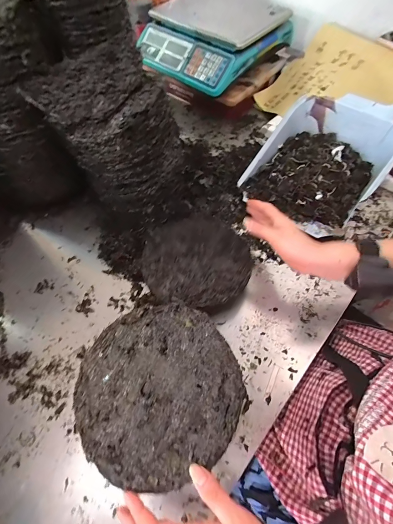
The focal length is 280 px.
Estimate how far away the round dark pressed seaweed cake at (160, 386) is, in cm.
33.0
